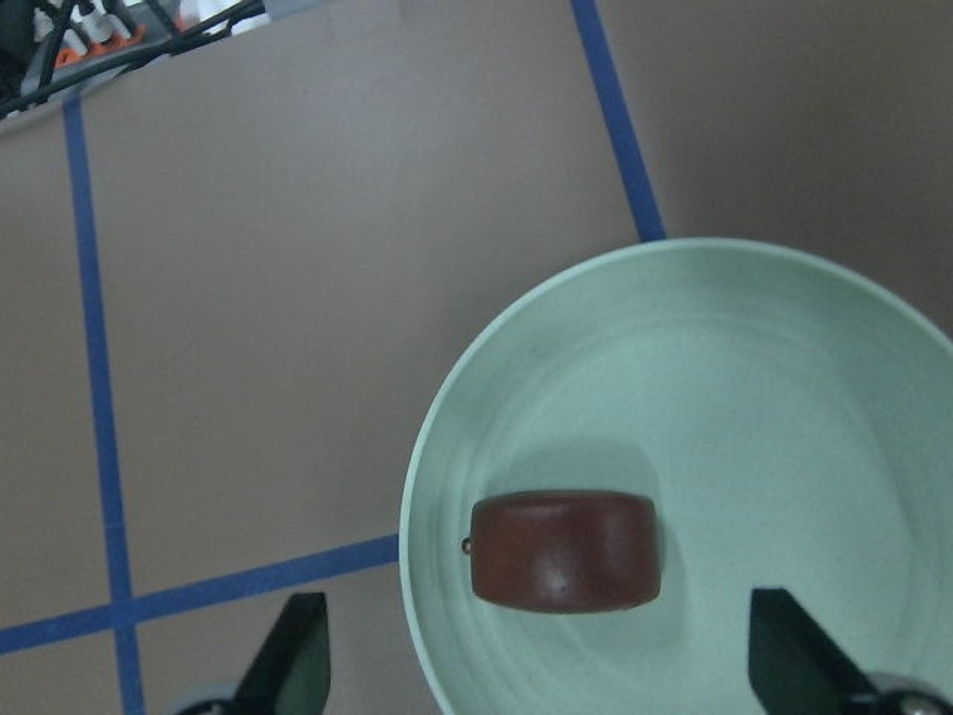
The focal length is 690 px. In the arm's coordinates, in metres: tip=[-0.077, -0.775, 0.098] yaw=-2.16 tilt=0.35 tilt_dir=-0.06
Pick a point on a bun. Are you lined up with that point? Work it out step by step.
Bun: at (566, 551)
Going straight down, the gripper lands at: (553, 580)
Gap right in the picture ≈ 0.004 m
Gap up in the picture ≈ 0.009 m
Picture right, in the arm's axes = (cos(yaw), sin(yaw)) = (cos(-2.16), sin(-2.16)) = (-0.556, -0.831)
Picture up, in the arm's axes = (-sin(yaw), cos(yaw)) = (0.831, -0.556)
Move = gap right × picture right + gap up × picture up = 0.004 × (-0.556, -0.831) + 0.009 × (0.831, -0.556) = (0.005, -0.008) m
Goal = tip + move = (-0.077, -0.775) + (0.005, -0.008) = (-0.072, -0.783) m
Length of the move = √(0.005² + (-0.008)²) = 0.009 m
Lined up (within 0.02 m)? 0.009 < 0.02, so yes
